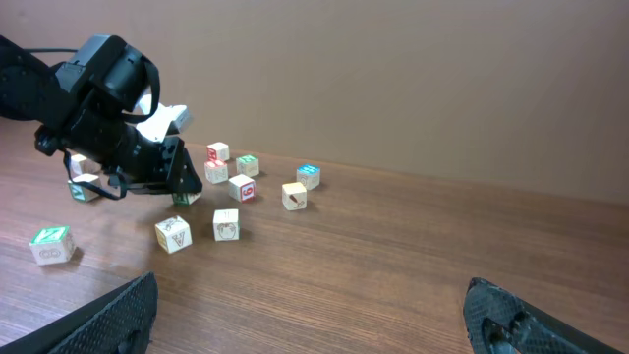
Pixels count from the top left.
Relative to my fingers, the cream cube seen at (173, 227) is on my left.
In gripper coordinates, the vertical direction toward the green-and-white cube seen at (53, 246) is down.
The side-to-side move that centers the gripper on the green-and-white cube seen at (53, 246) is 29cm to the left.
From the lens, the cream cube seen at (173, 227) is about 38cm away.
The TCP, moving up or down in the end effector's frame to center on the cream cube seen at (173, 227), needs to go 14cm down.
